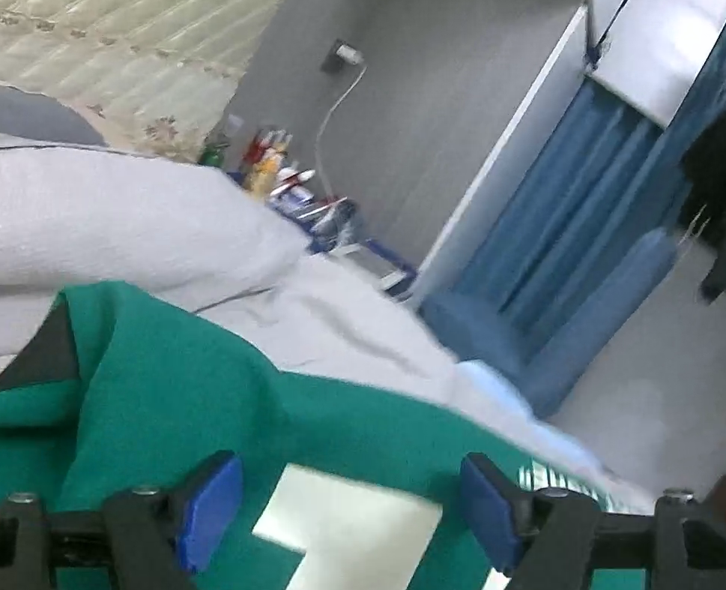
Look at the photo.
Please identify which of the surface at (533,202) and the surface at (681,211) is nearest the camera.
The surface at (681,211)
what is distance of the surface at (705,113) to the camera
1.77 meters
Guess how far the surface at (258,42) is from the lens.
1.00 meters
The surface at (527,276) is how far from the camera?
2.19 meters
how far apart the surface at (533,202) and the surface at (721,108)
0.86 meters
